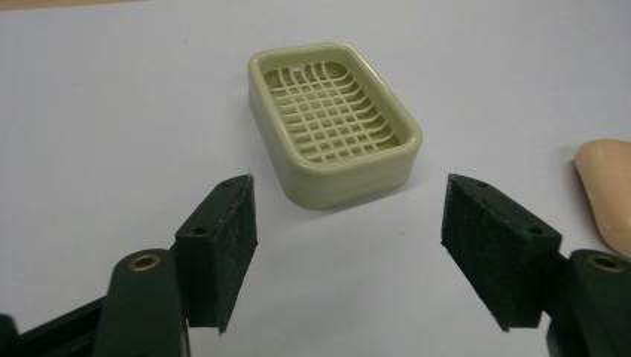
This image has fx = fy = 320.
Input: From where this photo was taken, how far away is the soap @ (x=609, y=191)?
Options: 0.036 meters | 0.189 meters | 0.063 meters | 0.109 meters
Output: 0.189 meters
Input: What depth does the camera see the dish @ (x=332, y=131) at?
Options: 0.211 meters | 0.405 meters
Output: 0.211 meters
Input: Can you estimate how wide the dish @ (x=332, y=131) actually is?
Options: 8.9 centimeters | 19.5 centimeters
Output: 8.9 centimeters
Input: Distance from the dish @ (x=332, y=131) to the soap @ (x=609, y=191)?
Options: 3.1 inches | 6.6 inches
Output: 6.6 inches
